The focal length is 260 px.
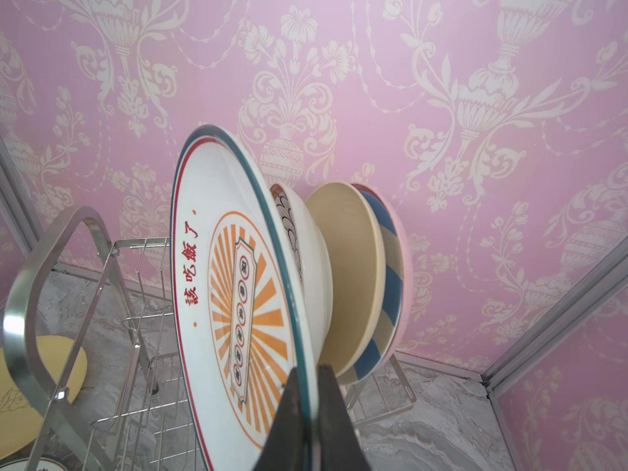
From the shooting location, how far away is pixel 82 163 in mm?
533

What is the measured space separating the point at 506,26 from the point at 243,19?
346 millimetres

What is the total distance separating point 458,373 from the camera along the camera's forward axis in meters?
0.673

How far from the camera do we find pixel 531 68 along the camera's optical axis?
348mm

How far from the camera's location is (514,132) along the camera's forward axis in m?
0.392

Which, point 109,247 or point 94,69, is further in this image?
point 94,69

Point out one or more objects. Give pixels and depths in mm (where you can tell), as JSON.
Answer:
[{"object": "beige plate", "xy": [349, 278]}, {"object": "racked striped plate", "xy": [390, 287], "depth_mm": 235}, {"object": "black-petal plate", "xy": [289, 220]}, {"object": "pink plate", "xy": [406, 261], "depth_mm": 226}]

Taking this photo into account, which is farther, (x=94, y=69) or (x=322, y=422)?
(x=94, y=69)

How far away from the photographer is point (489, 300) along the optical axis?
22.39 inches

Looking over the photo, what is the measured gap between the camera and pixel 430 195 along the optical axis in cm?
46.3

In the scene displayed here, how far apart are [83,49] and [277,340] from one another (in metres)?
0.561

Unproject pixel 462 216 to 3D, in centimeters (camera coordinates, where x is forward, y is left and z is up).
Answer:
(47.6, -26.5, 3.2)

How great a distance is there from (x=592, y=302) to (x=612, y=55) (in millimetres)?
393

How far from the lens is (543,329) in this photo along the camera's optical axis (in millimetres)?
569

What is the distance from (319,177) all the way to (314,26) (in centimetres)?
20.7

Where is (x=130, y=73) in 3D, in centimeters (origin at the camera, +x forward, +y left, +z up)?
(42.5, 30.4, 25.2)

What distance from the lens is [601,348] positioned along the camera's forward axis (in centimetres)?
48.3

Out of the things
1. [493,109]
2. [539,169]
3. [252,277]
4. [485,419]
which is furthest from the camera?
[485,419]
